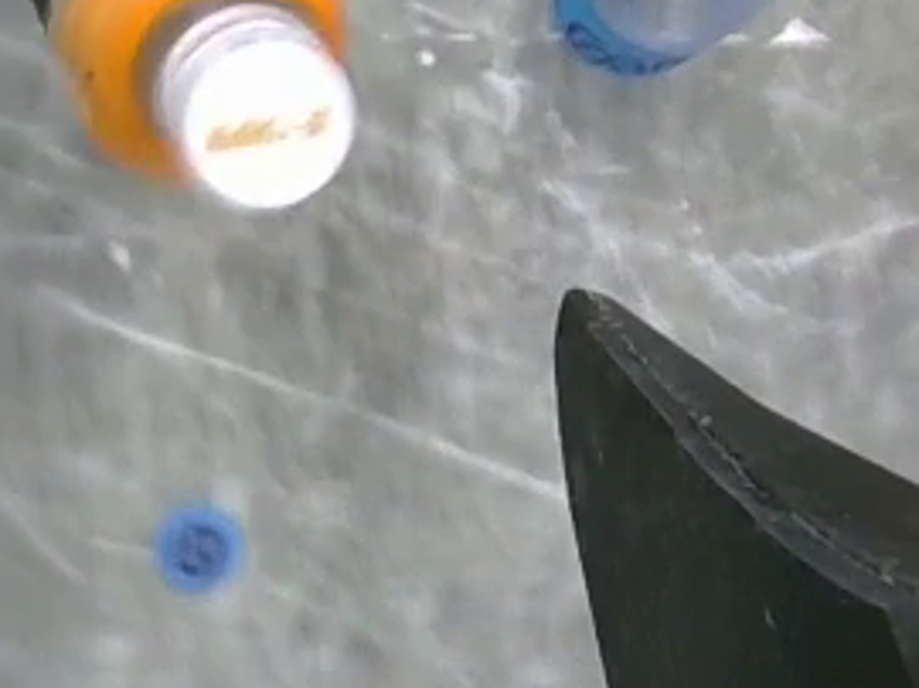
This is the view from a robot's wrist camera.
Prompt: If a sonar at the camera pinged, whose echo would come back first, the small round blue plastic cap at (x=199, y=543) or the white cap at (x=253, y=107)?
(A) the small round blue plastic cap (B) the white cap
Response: B

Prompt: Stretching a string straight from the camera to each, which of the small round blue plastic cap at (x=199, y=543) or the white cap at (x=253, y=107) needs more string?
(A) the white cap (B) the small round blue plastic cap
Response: B

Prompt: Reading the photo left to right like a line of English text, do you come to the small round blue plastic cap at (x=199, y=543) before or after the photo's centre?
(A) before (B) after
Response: A

